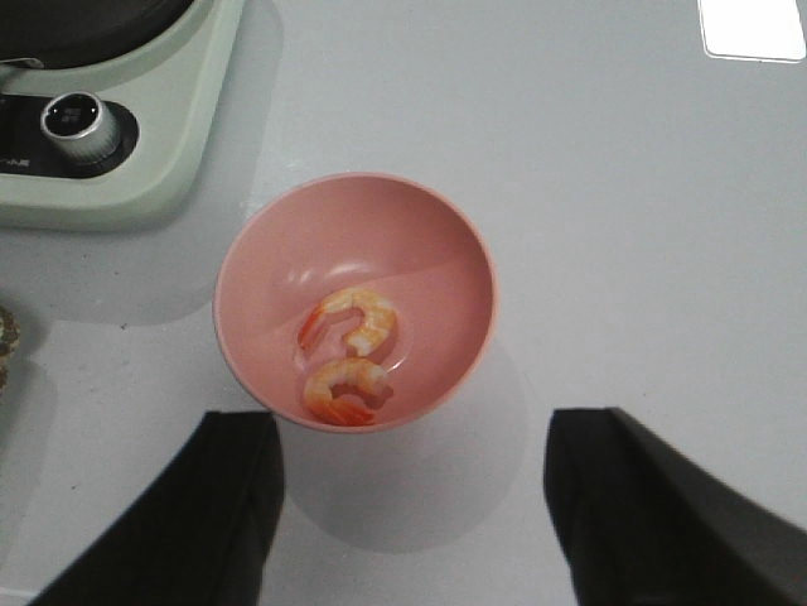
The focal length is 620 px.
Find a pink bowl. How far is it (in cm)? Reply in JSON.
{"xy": [380, 232], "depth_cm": 34.5}
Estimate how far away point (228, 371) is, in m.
0.344
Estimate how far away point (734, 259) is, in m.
0.369
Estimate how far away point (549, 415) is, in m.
0.330
